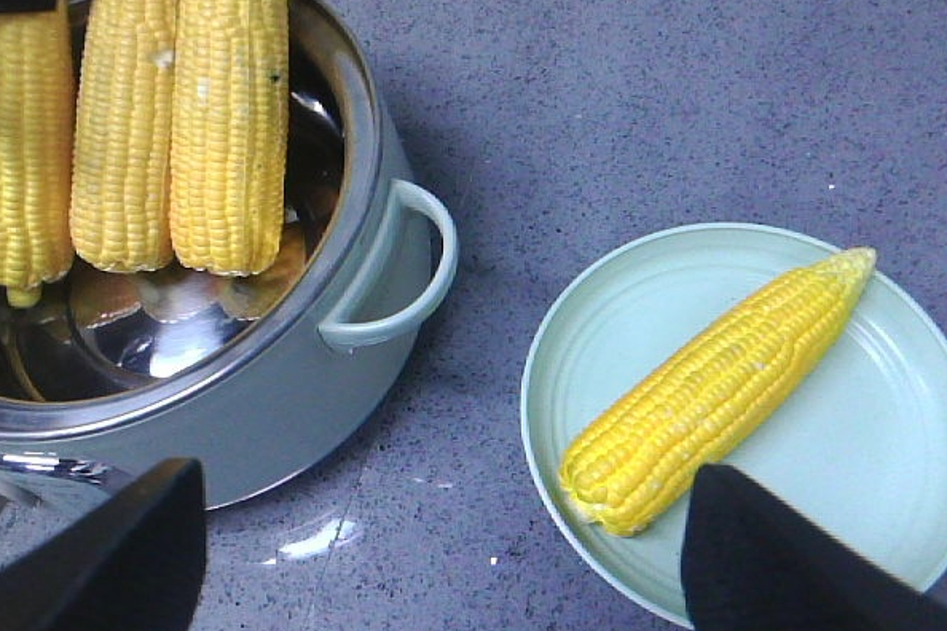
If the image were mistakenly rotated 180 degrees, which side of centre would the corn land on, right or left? left
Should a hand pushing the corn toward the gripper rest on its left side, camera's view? no
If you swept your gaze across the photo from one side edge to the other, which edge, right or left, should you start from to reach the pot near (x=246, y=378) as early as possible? left
